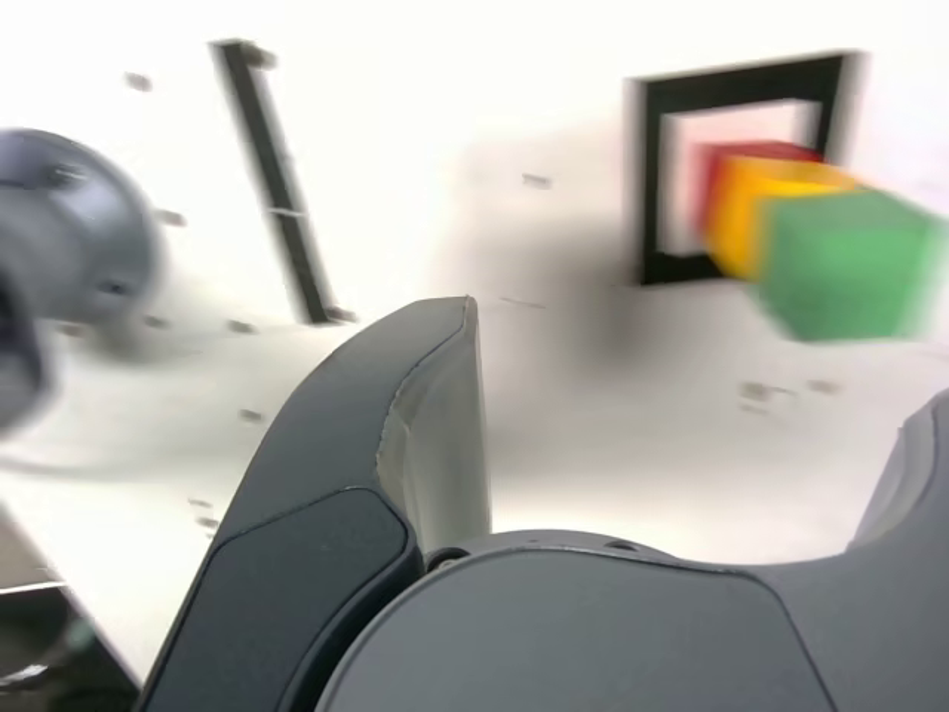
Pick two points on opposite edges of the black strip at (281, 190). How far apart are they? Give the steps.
Real span ≈ 14.7 cm
Edges: (231, 40), (325, 322)
Span in the image = sqrt((325 - 231)^2 + (322 - 40)^2) = 297 px
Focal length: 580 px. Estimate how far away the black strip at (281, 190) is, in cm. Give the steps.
Distance from the camera = focal length * real span / span in the image = 580 * 14.7 / 297 = 28.7 cm
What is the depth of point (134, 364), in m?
0.361
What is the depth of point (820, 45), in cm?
25.1
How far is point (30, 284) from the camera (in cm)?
27.4
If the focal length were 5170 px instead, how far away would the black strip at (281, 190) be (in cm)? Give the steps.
Distance from the camera = focal length * real span / span in the image = 5170 * 14.7 / 297 = 255.9 cm
